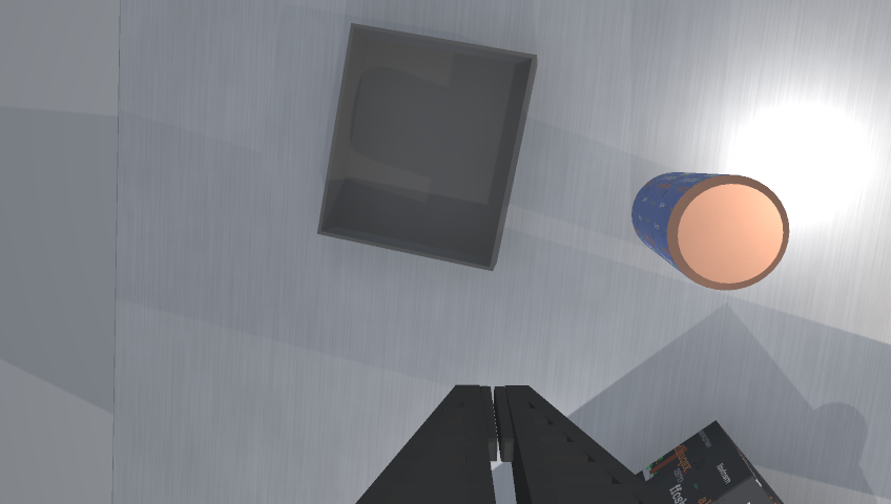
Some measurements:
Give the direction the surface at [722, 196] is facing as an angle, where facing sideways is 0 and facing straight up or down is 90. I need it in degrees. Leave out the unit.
90
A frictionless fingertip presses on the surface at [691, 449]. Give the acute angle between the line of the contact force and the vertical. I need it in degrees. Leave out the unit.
90
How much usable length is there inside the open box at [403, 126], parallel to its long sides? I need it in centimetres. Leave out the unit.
13
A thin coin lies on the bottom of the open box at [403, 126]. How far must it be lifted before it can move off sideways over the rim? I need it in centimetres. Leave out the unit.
3
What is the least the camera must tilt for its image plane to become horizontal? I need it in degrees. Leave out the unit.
11
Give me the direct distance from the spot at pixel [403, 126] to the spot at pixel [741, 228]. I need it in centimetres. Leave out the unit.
23
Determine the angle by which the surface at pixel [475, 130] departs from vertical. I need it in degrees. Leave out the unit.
90
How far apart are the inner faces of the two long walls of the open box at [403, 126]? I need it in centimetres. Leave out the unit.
11
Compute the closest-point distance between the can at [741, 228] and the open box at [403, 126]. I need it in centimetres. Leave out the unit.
8
